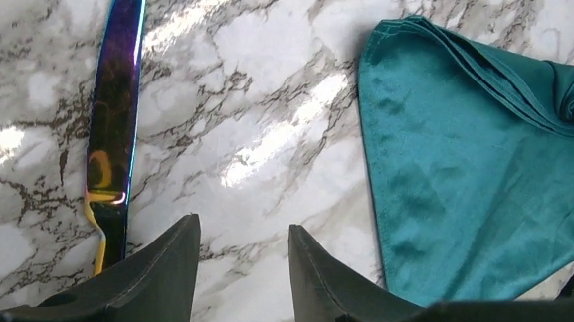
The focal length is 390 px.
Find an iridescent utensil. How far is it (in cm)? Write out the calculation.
Location: (114, 97)
Endpoints: (92, 110), (136, 114)
Apparent size = √((136 - 92)² + (114 - 110)²) = 44 px
Real size ≈ 1.8 cm
Distance = focal length · real size / apparent size = 390 · 1.8 / 44 = 16.0 cm
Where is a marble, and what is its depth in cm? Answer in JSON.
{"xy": [259, 26], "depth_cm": 19.7}
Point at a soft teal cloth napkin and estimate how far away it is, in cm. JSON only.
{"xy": [469, 125], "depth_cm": 27.9}
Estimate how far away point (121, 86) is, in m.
0.169
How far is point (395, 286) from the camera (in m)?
0.267
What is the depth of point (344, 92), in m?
0.227
